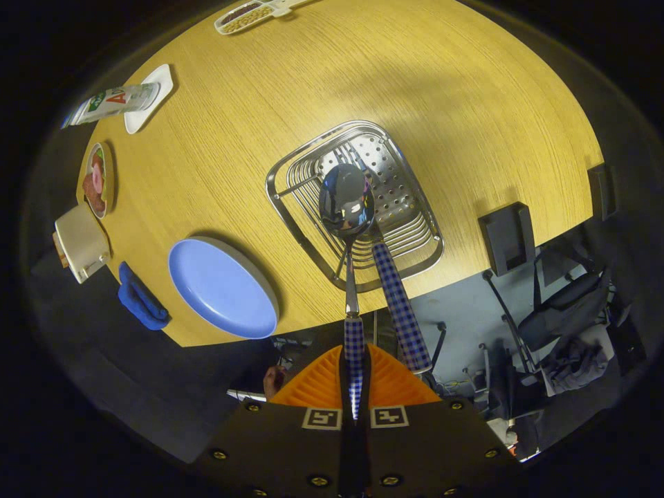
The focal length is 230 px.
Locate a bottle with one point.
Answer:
[113, 103]

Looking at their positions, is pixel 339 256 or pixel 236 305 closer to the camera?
pixel 339 256

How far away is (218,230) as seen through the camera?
0.289m

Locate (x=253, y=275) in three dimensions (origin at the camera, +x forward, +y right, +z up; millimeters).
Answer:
(268, -98, -37)

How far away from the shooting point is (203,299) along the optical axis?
35.8 centimetres

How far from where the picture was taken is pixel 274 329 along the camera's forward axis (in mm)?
313

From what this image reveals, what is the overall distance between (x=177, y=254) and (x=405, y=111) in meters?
0.373

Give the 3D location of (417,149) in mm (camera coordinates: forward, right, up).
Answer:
(179, 75, 106)

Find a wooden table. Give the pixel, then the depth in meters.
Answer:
(461, 103), 0.140 meters

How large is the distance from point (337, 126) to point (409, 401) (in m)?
0.237

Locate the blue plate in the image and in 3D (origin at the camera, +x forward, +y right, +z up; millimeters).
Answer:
(221, 287), at (340, -184, -70)

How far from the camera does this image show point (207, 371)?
894 mm

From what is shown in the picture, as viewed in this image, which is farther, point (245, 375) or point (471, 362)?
point (471, 362)

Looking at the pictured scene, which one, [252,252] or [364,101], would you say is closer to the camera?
[364,101]

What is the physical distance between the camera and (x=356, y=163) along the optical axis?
0.200m

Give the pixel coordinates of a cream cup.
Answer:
(80, 242)

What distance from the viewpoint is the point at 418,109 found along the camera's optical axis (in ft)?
0.517

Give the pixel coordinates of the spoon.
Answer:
(346, 202)

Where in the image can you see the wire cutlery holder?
(297, 220)

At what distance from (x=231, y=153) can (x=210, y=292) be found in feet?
0.871

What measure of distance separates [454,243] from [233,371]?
133.1 cm

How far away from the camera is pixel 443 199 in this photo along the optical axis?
0.195 metres

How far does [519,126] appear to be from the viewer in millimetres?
129
